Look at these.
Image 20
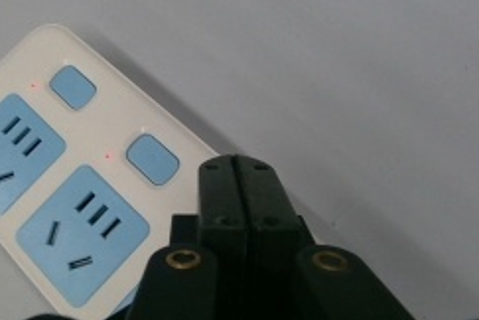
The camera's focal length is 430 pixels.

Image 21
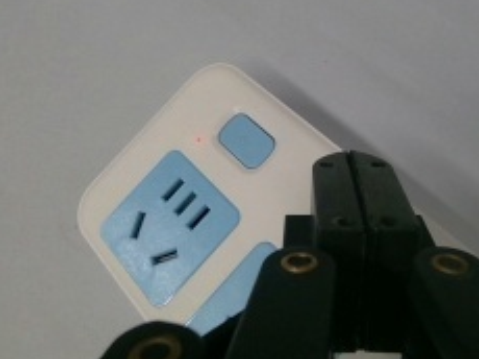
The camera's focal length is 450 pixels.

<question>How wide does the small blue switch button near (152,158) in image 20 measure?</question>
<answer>12 mm</answer>
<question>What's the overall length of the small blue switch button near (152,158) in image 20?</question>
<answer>About 18 mm, I think.</answer>
